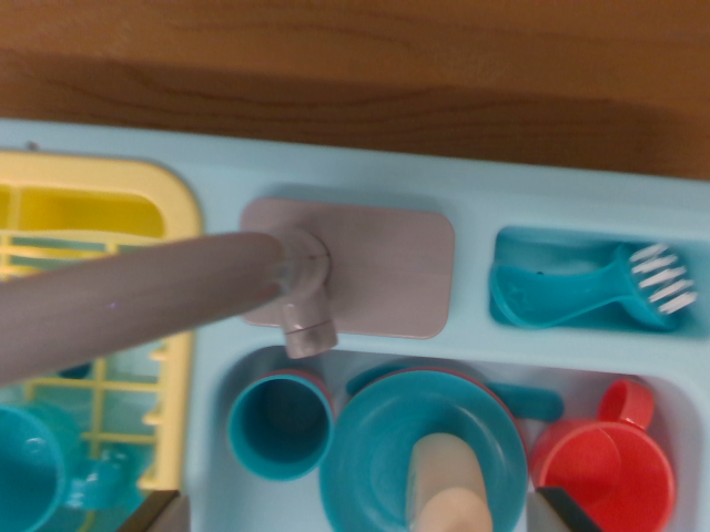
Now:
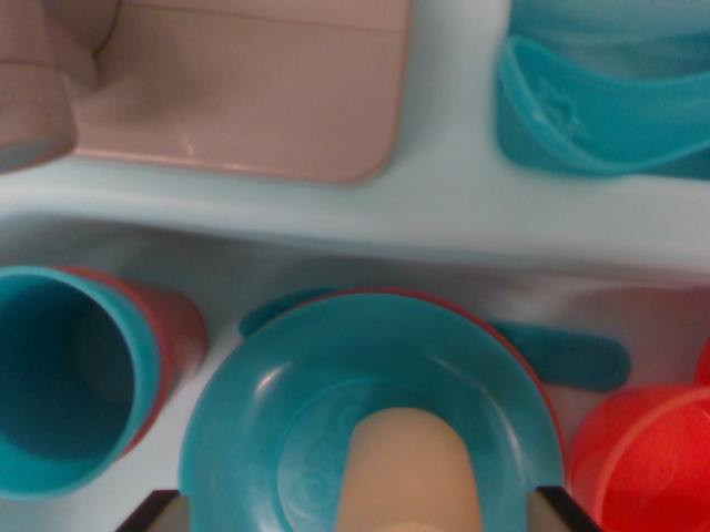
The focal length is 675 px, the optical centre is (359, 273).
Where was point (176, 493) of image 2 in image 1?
on the gripper
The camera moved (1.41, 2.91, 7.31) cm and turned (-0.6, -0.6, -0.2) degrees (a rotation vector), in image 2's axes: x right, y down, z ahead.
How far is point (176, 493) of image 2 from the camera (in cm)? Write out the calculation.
Same point in image 1: it moves with the camera, so can't triangulate
Depth ≈ 14.3 cm
